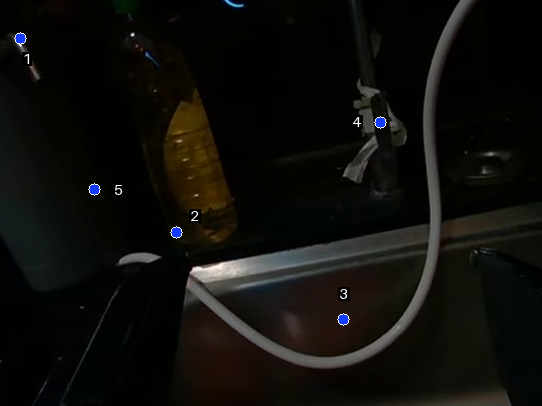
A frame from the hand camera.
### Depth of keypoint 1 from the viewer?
roughly 33.6 centimetres

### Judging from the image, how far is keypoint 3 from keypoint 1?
roughly 36.1 centimetres

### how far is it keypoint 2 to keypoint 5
roughly 9.6 centimetres

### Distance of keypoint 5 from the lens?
roughly 48.2 centimetres

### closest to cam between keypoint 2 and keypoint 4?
keypoint 4

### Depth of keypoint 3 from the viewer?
roughly 46.8 centimetres

